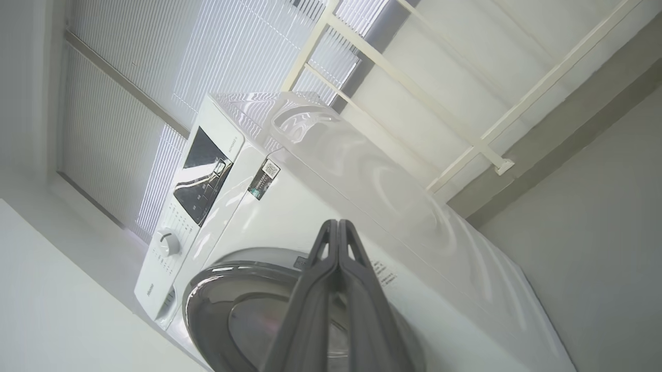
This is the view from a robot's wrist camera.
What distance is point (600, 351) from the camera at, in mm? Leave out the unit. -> 458
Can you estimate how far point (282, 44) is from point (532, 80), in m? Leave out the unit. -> 0.984
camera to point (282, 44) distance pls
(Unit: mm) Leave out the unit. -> 1084
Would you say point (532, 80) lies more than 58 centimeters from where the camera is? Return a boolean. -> true
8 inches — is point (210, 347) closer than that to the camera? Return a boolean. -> false
